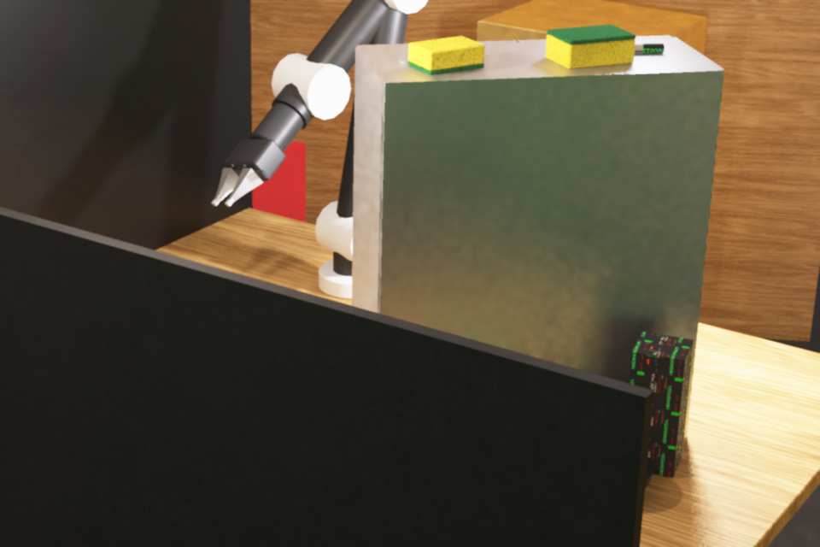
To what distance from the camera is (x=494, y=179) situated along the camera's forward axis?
7.462 ft

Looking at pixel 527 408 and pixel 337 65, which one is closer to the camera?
pixel 527 408

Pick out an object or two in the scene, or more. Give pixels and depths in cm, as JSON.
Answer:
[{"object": "battery", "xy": [649, 48], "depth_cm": 235.9}]

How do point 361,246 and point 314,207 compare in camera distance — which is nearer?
point 361,246

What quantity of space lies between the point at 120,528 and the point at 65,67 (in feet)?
3.13

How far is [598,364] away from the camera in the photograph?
2424 mm

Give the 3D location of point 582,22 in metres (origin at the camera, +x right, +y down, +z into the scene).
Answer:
(0.447, -0.648, 4.263)

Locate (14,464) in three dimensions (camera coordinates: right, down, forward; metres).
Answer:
(-0.551, 0.266, 2.299)

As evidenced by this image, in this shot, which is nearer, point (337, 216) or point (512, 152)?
point (512, 152)

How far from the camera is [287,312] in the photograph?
1.94m

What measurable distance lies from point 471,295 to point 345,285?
0.65m

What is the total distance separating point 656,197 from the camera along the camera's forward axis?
2.34 meters

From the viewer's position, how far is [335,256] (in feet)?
9.78

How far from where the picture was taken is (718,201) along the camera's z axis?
194.35 inches

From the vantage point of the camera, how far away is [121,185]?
9.955 feet

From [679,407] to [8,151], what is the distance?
3.946 ft

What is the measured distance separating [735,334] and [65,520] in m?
1.22

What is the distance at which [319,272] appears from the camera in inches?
117.95
